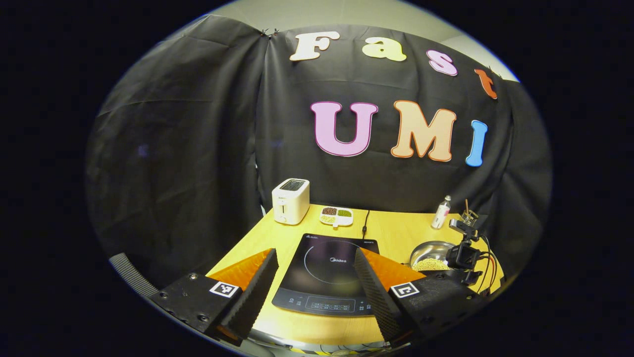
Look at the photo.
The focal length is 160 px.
### Has the point at (238, 131) got more than 70 inches of space between it and the camera? (Y/N)
N

### What is the distance between the camera and the point at (377, 74)?
23.3 inches

### how far away is the point at (227, 130) from the point at (238, 131)
3.5 inches

### Guess how far the point at (242, 188) is from the lens.
33.4 inches

### Find the depth of the point at (248, 144).
32.7 inches

### Relative to the camera, is the point at (227, 130) farther off than the point at (257, 156)? (Y/N)
N

